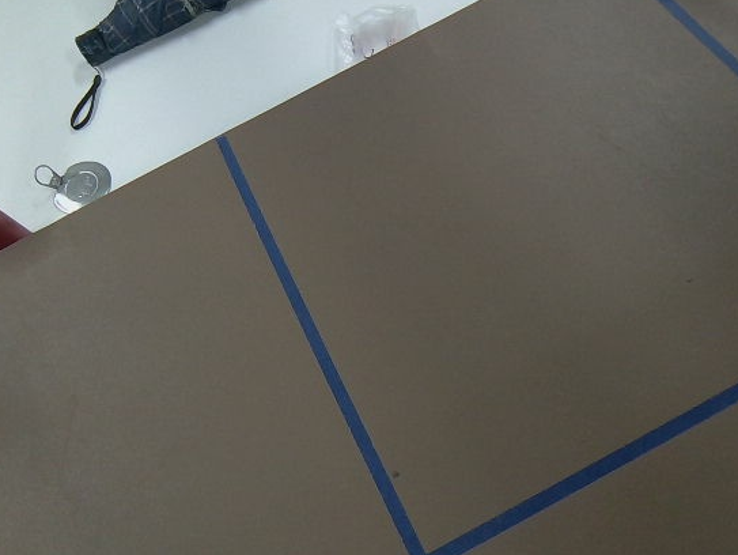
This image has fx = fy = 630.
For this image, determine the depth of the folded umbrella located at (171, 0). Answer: 76.2 cm
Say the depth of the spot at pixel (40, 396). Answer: 51.2 cm
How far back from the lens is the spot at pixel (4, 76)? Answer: 82.1 cm
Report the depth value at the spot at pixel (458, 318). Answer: 47.2 cm
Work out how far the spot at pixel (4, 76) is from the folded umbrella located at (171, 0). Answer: 25.2 cm
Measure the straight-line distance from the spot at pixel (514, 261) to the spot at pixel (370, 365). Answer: 13.5 cm
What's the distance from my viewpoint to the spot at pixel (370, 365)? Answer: 47.0 cm
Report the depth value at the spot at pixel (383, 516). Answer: 42.6 cm
